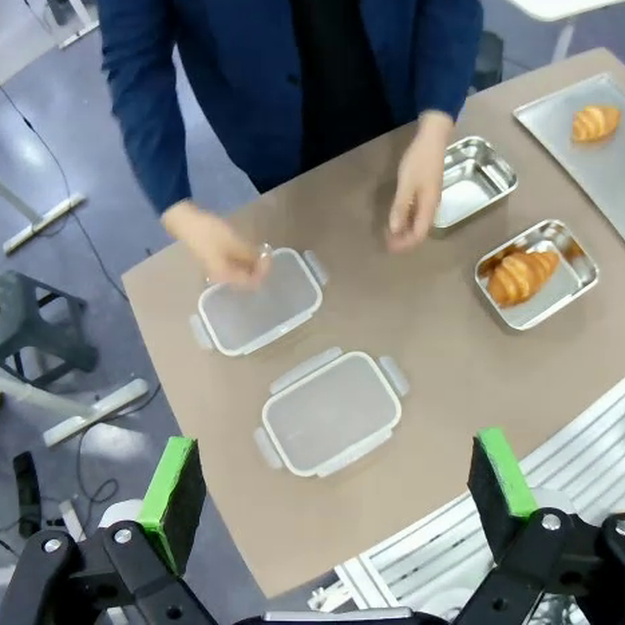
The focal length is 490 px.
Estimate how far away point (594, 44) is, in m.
2.071
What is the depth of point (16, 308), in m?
1.324
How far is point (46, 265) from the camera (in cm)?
189.5
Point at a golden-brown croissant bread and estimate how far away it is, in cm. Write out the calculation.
Position in the image: (519, 276)
Edge pixels: (503, 258), (539, 289)
Span in the image = √((539 - 503)² + (289 - 258)²) = 48 px
Actual span ≈ 7.3 cm
Distance = focal length · actual span / span in the image = 490 · 7.3 / 48 = 74.5 cm
